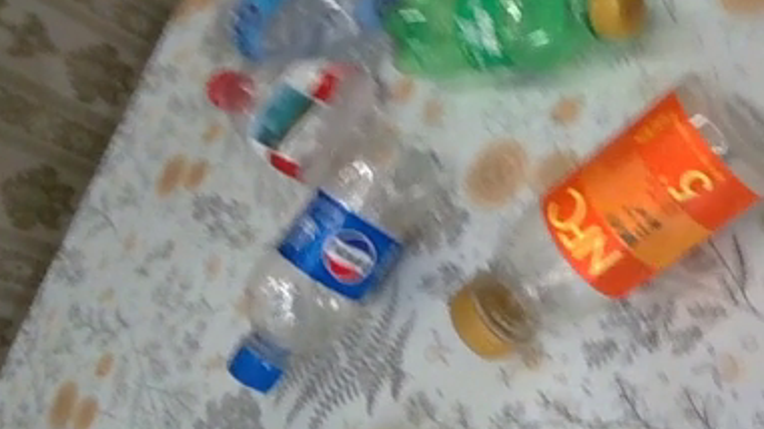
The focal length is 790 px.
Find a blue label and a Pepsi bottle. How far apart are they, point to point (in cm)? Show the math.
Blue label: pixel (333, 247), depth ≈ 40.2 cm
Pepsi bottle: pixel (311, 283), depth ≈ 41.9 cm
Gap across the image ≈ 2.6 cm
Depth gap = 41.9 − 40.2 = 1.7 cm
Distance = √(gap across the image² + depth gap²) = √(2.6² + 1.7²) = 3.1 cm
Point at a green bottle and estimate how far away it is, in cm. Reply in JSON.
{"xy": [528, 17], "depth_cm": 40.5}
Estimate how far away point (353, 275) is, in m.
0.408
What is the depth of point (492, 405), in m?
0.382
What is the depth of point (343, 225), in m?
0.405
